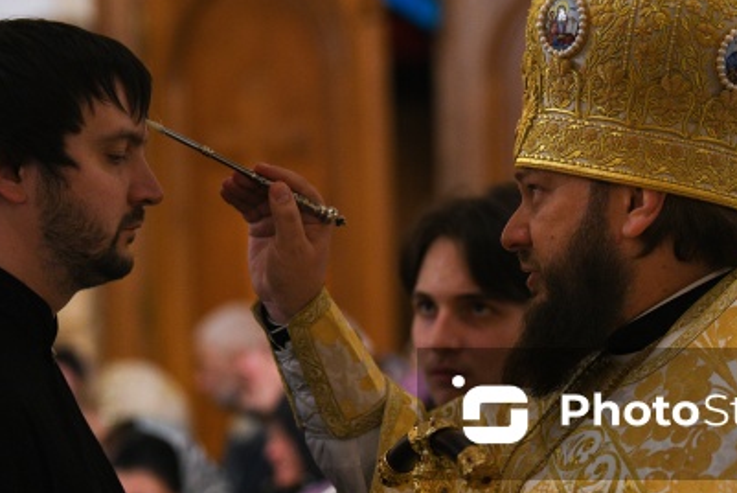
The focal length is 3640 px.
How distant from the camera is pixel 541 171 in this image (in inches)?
219

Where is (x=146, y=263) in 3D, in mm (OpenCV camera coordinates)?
(-982, 77, 16080)

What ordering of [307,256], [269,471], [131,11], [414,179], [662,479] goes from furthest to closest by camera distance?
[414,179], [131,11], [269,471], [307,256], [662,479]

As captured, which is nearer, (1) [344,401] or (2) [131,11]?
(1) [344,401]

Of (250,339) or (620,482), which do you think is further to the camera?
(250,339)

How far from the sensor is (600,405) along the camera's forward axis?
546 centimetres

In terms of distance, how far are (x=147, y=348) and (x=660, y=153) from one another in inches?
424

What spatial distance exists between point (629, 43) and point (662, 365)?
19.6 inches

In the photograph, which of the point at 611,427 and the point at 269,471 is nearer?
the point at 611,427

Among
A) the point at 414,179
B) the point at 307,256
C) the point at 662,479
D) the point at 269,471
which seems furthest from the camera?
the point at 414,179

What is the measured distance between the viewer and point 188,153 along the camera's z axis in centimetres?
1595

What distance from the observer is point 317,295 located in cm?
619

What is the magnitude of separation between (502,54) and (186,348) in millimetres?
2104

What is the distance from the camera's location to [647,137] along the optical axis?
5429mm

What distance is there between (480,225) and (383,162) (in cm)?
890

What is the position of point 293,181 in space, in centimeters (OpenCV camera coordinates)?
(-13, -11, 610)

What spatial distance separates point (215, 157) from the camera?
5549 mm

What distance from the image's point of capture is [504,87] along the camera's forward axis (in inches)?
665

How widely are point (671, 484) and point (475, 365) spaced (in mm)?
1658

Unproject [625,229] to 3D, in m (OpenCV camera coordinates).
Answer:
(0.38, -0.03, 5.37)

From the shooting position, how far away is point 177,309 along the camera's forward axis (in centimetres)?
1609

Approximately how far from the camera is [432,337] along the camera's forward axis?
6714mm

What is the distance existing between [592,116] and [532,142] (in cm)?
15
